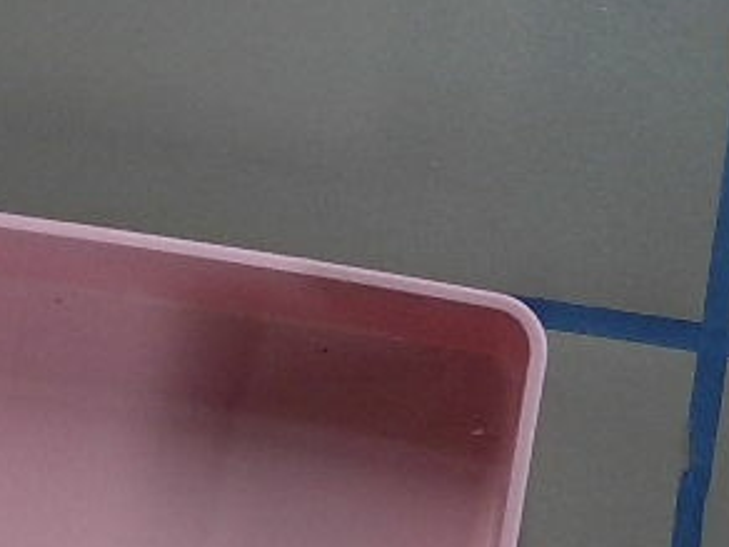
estimated depth of the point at (323, 71) = 16.7in
estimated depth of the point at (685, 121) = 15.8in
estimated depth of the point at (408, 485) = 15.7in
estimated depth of the point at (690, 543) = 15.1in
estimated depth of the point at (443, 113) = 16.3in
estimated depth of the point at (138, 328) = 16.5in
